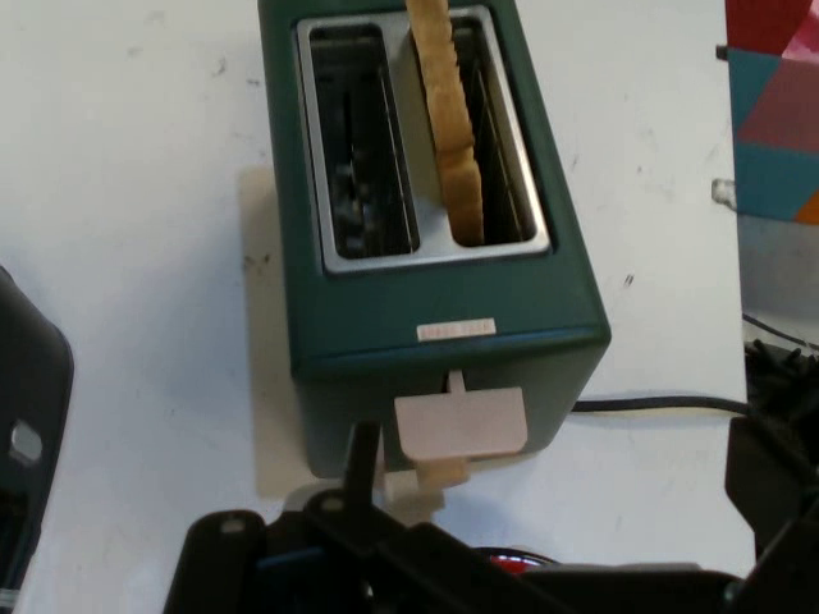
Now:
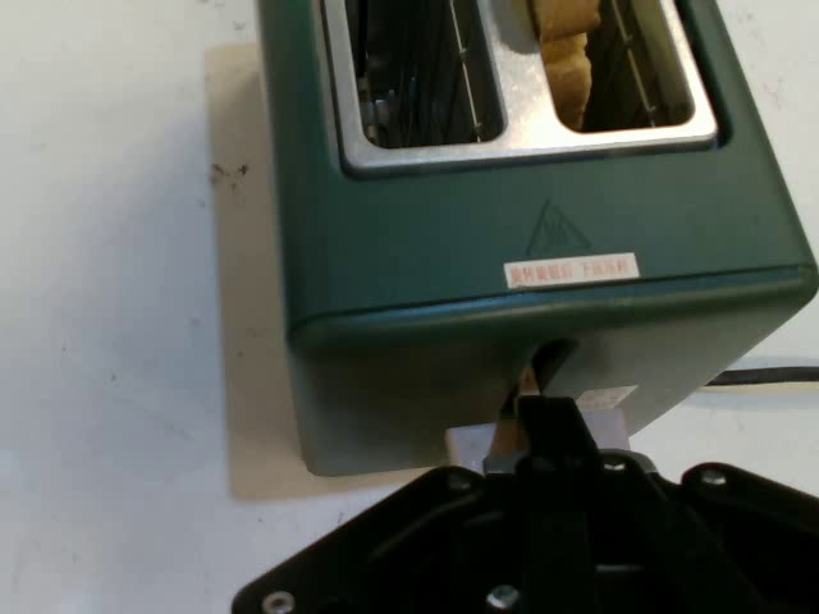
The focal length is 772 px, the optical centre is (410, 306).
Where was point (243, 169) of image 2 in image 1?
[266, 258]
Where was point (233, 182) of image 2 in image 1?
[259, 268]
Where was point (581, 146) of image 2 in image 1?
[467, 256]
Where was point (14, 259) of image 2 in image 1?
[102, 328]
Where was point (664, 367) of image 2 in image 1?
[534, 390]
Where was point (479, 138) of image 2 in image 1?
[410, 250]
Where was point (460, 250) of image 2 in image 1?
[391, 319]
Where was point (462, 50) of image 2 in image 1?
[402, 194]
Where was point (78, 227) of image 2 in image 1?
[147, 303]
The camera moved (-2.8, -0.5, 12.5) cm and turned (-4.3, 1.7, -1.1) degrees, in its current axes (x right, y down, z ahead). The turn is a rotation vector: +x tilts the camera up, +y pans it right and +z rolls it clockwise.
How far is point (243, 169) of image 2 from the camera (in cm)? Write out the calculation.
Match in image 1: (266, 258)
Lens distortion: small
Without the rotation = (266, 258) rotated by (4.3, -1.7, 1.1) degrees = (242, 196)
Parallax in y = 196 - 169 = 27 px
Pixels from centre = 196 - 306 = -110 px
Depth = (focal length * move down - pixels from centre * move ahead) / parallax = (772 * (-0.5) - (-110) * 12.5) / 27 = (-386 - (-1375)) / 27 = 989 / 27 = 36.6 cm
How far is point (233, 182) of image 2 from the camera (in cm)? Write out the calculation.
Match in image 1: (259, 268)
Lens distortion: small
Without the rotation = (259, 268) rotated by (4.3, -1.7, 1.1) degrees = (235, 206)
Parallax in y = 206 - 182 = 24 px
Pixels from centre = 206 - 306 = -100 px
Depth = (focal length * move down - pixels from centre * move ahead) / parallax = (772 * (-0.5) - (-100) * 12.5) / 24 = (-386 - (-1250)) / 24 = 864 / 24 = 36.0 cm
